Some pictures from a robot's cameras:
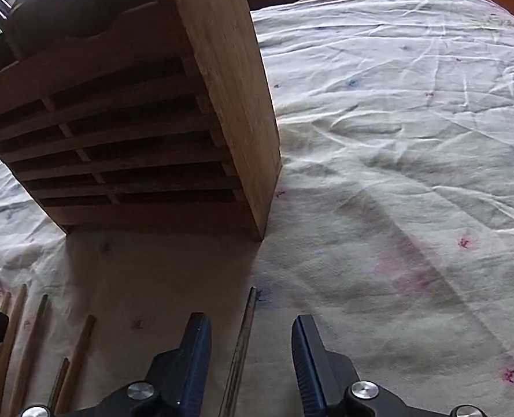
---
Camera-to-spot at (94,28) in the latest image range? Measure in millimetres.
about 129 mm

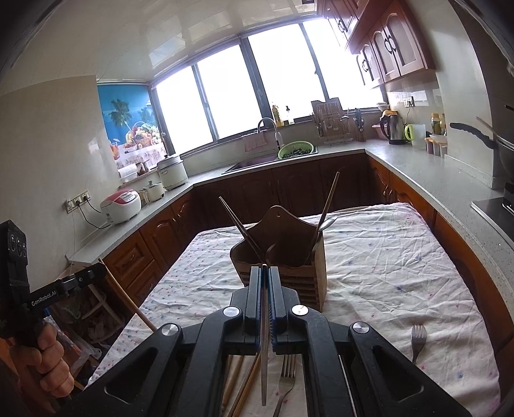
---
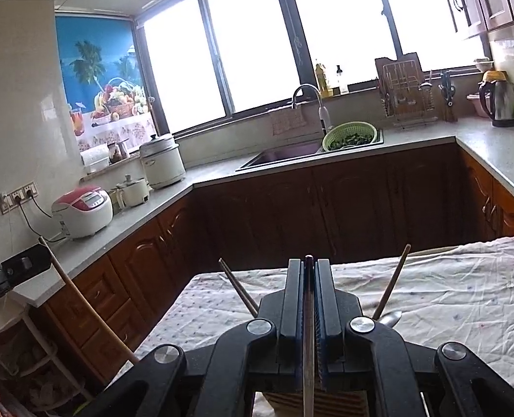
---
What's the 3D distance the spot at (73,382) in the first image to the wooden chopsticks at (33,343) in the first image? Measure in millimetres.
about 42 mm

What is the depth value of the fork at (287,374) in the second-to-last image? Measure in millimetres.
about 218 mm

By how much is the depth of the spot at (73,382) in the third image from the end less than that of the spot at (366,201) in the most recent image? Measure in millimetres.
1261 mm

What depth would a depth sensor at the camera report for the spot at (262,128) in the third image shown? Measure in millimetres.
about 2036 mm

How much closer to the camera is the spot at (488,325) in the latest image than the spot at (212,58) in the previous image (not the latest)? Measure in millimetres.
1525 mm

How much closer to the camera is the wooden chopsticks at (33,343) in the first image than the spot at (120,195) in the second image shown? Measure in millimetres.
1034 mm

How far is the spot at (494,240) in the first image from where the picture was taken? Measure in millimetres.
about 137 mm

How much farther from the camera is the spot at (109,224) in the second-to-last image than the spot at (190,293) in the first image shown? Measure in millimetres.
1163 mm

